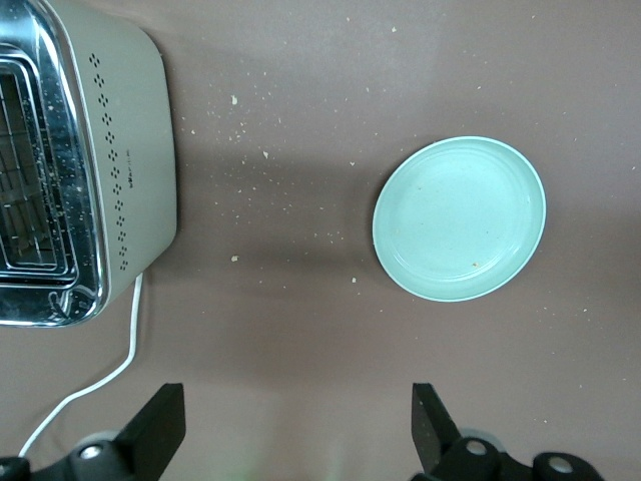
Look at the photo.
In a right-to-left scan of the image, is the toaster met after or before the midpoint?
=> After
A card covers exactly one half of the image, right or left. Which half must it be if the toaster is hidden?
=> Left
